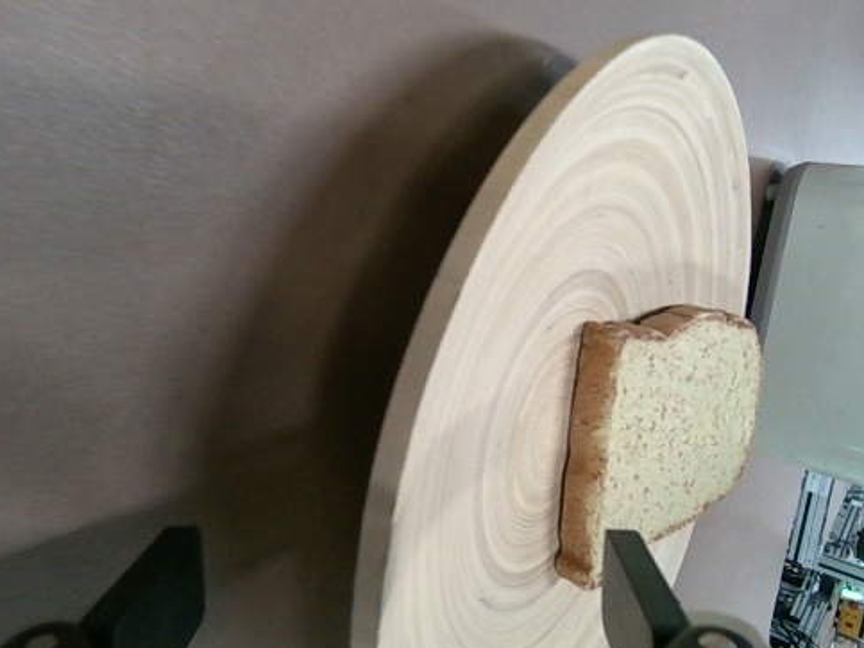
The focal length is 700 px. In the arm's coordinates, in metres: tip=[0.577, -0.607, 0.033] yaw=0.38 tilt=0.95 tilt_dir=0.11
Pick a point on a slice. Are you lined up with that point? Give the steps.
Slice: at (664, 407)
Where the gripper would land if it went straight down: (388, 564)
Error right in the image ≈ 0.182 m
Error up in the image ≈ -0.030 m (measured in the arm's xy plane; from this camera angle, the point appears above the landing spot)
Image right, in the arm's axes = (cos(yaw), sin(yaw)) = (cos(0.38), sin(0.38)) = (0.929, 0.371)
Image up, in the arm's axes = (-sin(yaw), cos(yaw)) = (-0.371, 0.929)
Move = error right · image right + error up · image up = 0.182 · (0.929, 0.371) + (-0.030) · (-0.371, 0.929) = (0.180, 0.040) m
Goal = tip + move = (0.577, -0.607) + (0.180, 0.040) = (0.757, -0.567) m
Distance to move = √(0.180² + 0.040²) = 0.184 m
Lined up (within 0.02 m)? 0.184 ≥ 0.02, so no
